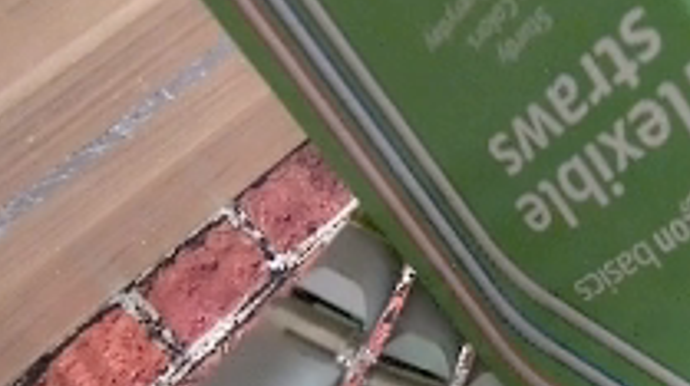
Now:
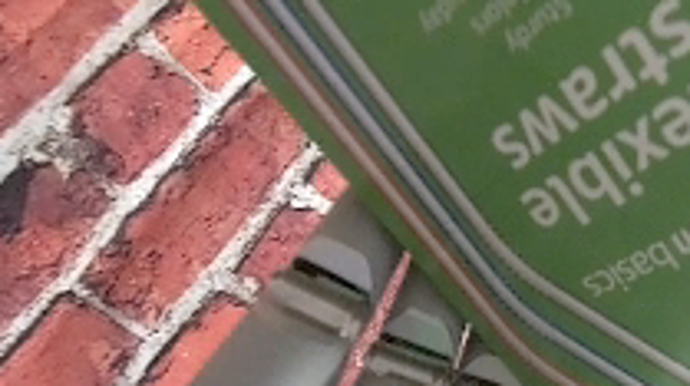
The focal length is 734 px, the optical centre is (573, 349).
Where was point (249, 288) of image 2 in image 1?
out of view
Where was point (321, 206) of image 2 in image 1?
out of view
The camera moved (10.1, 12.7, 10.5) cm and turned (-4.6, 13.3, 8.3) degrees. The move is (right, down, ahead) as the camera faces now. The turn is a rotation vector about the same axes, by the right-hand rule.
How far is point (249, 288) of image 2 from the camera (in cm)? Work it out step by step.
Match in image 1: out of view, so can't triangulate
Estimated depth ≈ 54.9 cm
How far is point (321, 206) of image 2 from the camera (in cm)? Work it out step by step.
Match in image 1: out of view, so can't triangulate
Estimated depth ≈ 57.9 cm
